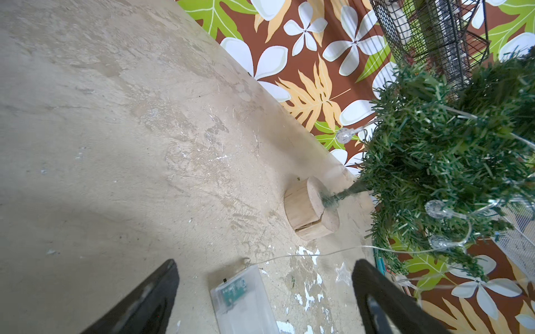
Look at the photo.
Please say whether the trunk near x=359, y=187 lies to the right of the robot's hand. (yes/no)
yes
how far forward must the claw go to be level with the trunk near x=359, y=187
Use inches.
6.7
